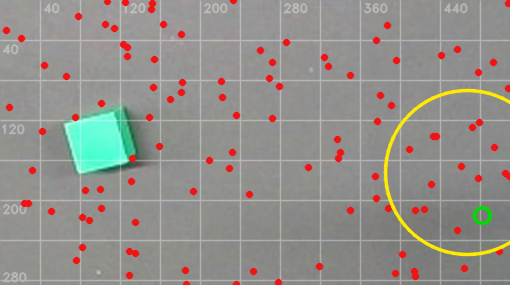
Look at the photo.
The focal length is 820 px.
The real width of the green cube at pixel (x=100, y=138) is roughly 4 cm.
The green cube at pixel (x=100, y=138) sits 55 cm from the camera.
